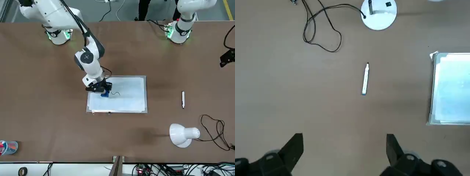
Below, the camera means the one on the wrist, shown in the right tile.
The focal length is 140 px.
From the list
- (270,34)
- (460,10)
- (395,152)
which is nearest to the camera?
(395,152)

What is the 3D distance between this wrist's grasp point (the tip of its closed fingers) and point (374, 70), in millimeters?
470

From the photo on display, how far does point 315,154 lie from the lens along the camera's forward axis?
0.670m

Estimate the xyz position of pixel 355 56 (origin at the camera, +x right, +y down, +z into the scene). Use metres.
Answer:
(0.009, -0.141, 0.594)

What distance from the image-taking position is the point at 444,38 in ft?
1.826

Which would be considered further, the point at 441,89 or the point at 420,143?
the point at 420,143

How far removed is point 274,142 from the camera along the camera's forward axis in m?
0.680

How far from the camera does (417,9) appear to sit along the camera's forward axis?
55.0 cm

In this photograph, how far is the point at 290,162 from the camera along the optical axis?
11.2 centimetres

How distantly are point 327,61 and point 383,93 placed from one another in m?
0.274

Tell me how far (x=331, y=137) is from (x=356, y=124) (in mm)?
132

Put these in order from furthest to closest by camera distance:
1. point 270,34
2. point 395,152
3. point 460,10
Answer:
point 270,34, point 460,10, point 395,152

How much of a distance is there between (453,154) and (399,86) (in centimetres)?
38.9

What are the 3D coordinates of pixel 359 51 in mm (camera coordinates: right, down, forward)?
(26, -158, 590)

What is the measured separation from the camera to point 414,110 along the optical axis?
60.6 cm

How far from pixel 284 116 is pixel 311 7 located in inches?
19.40

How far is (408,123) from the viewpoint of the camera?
2.019 feet

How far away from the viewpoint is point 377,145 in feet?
2.099

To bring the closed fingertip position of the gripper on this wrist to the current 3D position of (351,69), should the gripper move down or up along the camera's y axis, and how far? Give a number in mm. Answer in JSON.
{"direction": "up", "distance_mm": 138}

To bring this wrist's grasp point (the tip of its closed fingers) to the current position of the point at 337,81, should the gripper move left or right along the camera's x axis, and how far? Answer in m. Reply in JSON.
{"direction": "left", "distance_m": 0.057}

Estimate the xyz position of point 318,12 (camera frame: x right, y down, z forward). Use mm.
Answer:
(-142, -318, 581)

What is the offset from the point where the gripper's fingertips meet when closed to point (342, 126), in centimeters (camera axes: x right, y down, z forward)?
(-3.7, 11.4, 48.4)

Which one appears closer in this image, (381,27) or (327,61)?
(381,27)

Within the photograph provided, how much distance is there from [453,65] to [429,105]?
0.605ft

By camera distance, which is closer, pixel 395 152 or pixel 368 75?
pixel 395 152

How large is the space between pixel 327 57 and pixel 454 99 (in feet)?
1.820

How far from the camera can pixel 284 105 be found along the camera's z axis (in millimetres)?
648
